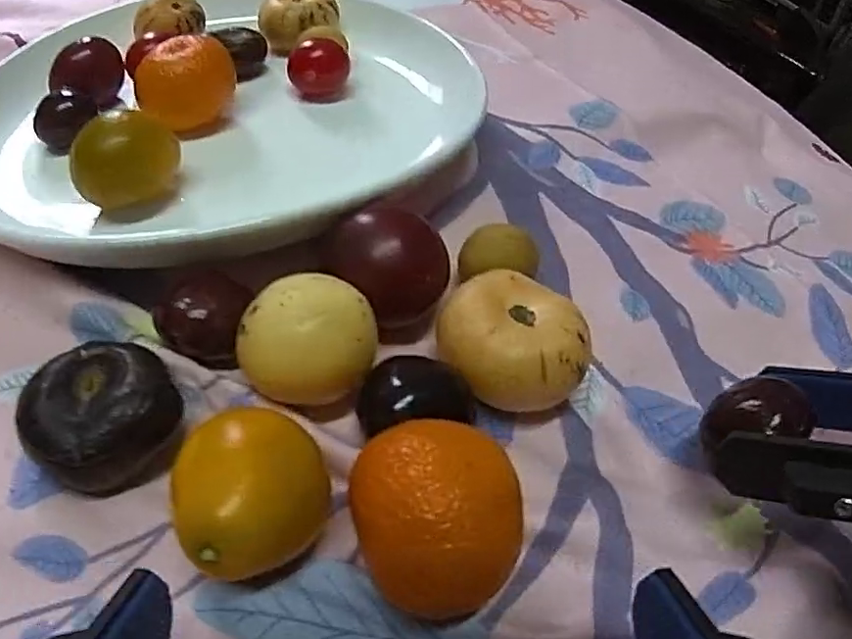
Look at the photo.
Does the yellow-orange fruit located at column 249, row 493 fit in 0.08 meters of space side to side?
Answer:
yes
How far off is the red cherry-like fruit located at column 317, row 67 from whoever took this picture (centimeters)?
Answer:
about 24.8 centimeters
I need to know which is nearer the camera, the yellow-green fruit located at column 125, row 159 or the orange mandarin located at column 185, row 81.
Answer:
the yellow-green fruit
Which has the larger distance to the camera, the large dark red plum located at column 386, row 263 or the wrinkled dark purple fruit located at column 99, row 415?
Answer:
the large dark red plum
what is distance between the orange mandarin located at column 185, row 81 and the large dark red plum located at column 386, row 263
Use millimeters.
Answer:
about 136 millimeters
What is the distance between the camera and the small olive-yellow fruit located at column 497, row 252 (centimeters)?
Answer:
about 19.1 centimeters
